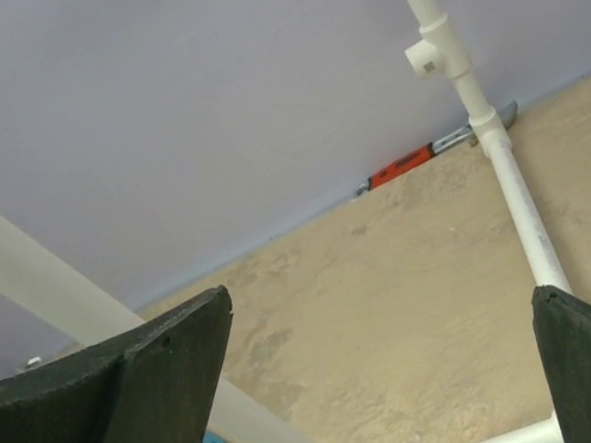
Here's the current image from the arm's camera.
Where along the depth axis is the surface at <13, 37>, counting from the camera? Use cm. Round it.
65 centimetres
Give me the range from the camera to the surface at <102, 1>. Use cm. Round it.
61 centimetres
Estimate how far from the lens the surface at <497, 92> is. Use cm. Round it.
64 centimetres
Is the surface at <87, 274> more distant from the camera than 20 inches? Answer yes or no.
yes
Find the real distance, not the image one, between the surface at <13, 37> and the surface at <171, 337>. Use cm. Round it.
65 centimetres
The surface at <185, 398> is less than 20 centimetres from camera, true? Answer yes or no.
yes
